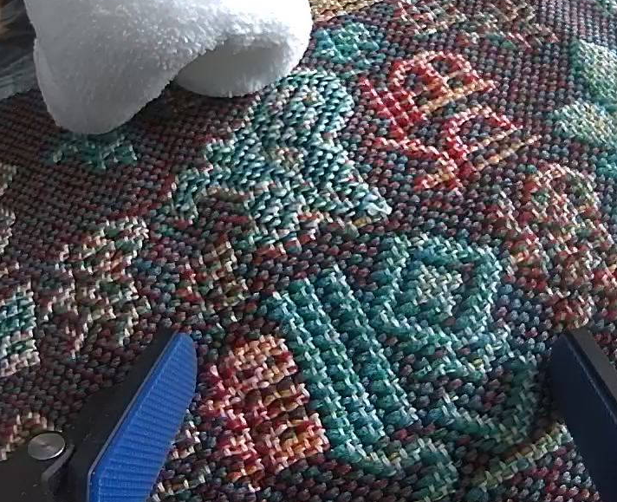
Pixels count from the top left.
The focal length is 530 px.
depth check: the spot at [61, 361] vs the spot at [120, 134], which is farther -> The spot at [120, 134]
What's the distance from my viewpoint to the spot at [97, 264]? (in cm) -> 13.9cm
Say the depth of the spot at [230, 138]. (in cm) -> 15.2cm
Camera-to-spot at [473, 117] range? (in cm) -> 14.4cm
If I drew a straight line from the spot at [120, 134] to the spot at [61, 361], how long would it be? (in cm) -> 7.1cm
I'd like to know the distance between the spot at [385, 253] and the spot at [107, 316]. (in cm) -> 7.3cm
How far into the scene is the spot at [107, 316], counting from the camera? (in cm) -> 13.2cm
